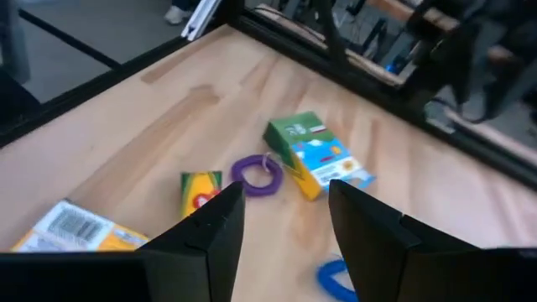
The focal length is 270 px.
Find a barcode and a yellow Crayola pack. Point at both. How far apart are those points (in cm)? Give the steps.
Barcode: pixel (73, 226), depth ≈ 18.2 cm
Yellow Crayola pack: pixel (317, 159), depth ≈ 29.0 cm
Difference across the image ≈ 18.8 cm
Depth difference = 29.0 − 18.2 = 10.8 cm
Total distance = √(difference across the image² + depth difference²) = √(18.8² + 10.8²) = 21.7 cm
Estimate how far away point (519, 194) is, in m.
0.459
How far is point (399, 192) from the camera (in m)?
0.348
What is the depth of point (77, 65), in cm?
132.6
